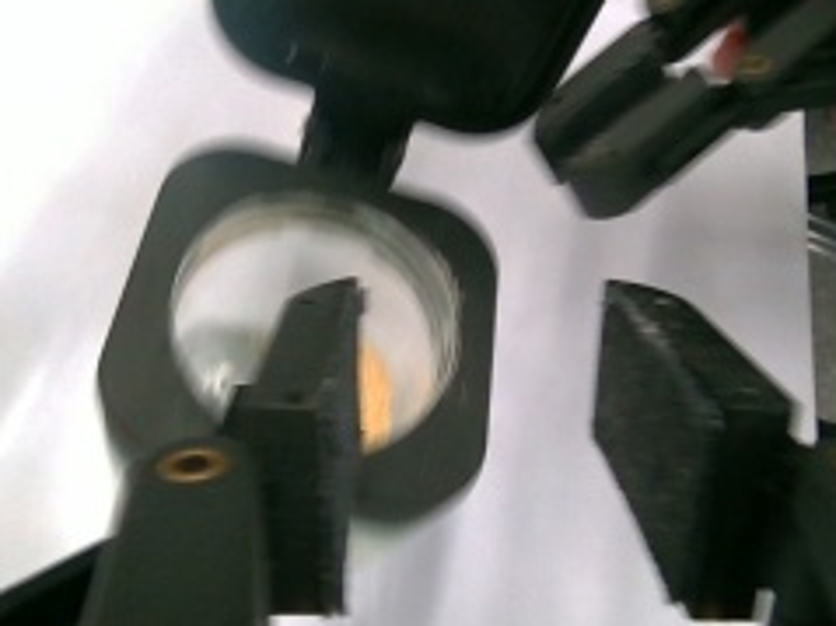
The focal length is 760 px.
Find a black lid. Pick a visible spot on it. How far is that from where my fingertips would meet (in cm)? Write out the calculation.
Where the fingertips would meet: pixel (473, 345), depth ≈ 11.2 cm
Black lid: pixel (414, 8), depth ≈ 14.9 cm
Forward = object depth - fingertip depth = 14.9 - 11.2 = 3.7 cm
Right of the fingertips ≈ -0.8 cm
Down from the fingertips ≈ -6.6 cm
Total distance = √(forward² + right² + down²) = √(3.7² + (-0.8)² + (-6.6)²) = 7.6 cm
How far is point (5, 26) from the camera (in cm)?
25.8
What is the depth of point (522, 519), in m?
0.233
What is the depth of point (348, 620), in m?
0.205
